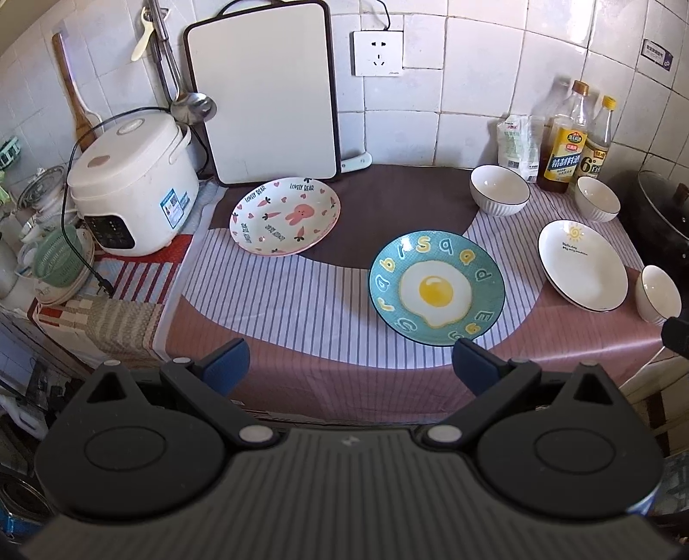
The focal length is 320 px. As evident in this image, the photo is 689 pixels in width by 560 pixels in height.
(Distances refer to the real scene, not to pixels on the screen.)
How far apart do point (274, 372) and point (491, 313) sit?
12.79 inches

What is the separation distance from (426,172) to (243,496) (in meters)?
0.691

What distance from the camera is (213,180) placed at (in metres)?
0.696

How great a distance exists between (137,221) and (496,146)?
0.742 meters

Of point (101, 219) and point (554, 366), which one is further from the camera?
point (101, 219)

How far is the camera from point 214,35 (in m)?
0.434

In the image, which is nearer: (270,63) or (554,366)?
(554,366)

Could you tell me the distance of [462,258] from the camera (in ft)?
1.636

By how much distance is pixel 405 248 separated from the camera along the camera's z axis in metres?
0.520

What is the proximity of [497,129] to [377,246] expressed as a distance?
0.362m

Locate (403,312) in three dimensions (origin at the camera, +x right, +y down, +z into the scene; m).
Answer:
(0.086, 0.066, 0.465)

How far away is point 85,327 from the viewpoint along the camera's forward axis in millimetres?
481

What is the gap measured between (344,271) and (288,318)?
0.392ft

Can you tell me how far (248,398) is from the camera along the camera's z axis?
0.532 meters

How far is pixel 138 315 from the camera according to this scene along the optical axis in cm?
49.5

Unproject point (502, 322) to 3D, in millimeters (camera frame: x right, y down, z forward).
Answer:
(239, 84, 443)

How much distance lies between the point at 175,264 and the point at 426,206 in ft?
1.612

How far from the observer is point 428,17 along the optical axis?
1.372ft

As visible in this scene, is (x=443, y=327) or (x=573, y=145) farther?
(x=573, y=145)

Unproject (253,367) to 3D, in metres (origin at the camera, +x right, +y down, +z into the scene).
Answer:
(-0.131, 0.145, 0.441)

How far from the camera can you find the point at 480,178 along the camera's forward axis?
1.885 ft
